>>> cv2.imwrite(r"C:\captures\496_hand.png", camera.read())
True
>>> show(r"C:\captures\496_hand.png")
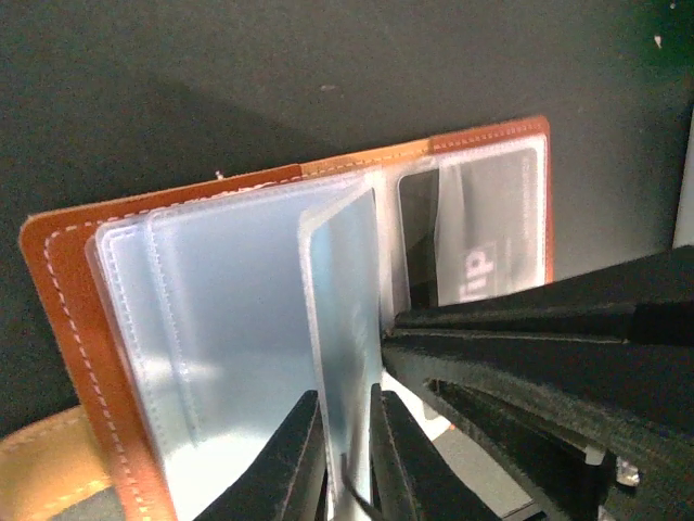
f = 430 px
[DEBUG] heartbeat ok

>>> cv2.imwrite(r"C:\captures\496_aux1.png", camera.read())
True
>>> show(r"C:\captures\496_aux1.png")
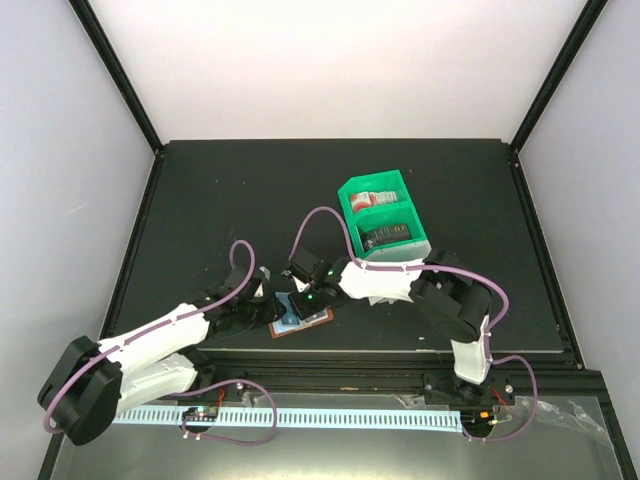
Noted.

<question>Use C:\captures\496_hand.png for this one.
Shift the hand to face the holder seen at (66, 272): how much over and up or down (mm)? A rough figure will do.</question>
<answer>left 56 millimeters; up 34 millimeters</answer>
